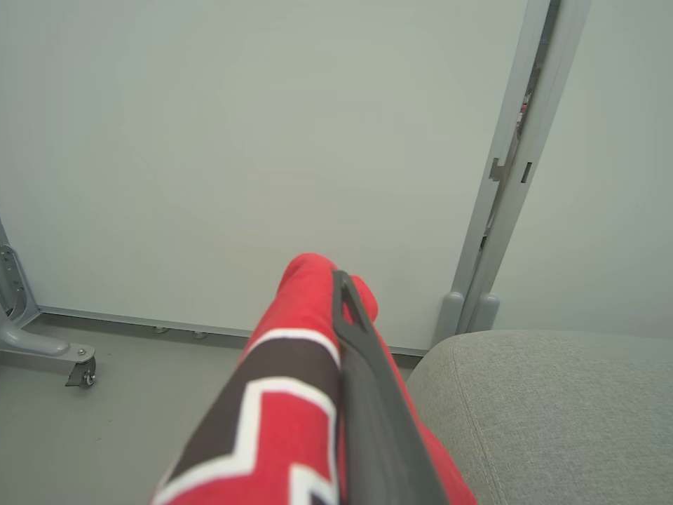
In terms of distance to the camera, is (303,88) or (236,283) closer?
(303,88)

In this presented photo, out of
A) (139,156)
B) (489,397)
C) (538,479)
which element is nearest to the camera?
(538,479)

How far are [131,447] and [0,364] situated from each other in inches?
17.75

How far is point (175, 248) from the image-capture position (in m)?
0.714

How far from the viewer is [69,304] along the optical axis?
31.60 inches

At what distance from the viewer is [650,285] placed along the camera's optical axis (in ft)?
2.192

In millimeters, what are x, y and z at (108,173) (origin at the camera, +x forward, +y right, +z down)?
(656, -445, -155)

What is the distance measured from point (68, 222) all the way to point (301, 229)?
1.672 feet

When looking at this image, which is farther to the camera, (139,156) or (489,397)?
(139,156)

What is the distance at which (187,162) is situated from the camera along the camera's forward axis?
2.090 ft

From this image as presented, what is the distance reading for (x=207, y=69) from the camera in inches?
22.26

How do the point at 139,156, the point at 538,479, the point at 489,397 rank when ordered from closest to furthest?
the point at 538,479 < the point at 489,397 < the point at 139,156

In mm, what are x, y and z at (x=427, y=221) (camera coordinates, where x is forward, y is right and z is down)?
(654, 167, -56)

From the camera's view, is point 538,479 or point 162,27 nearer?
point 538,479

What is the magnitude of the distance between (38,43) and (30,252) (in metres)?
0.457

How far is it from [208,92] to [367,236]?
37.2cm

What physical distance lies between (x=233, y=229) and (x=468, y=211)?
17.51 inches

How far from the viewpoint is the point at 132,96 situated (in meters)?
0.589

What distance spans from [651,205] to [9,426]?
125.9 cm

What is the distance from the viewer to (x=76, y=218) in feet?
2.306

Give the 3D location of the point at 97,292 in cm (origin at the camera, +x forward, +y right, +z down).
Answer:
(78.0, -57.0, 9.2)

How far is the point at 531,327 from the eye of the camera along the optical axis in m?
0.732

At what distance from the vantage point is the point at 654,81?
532mm
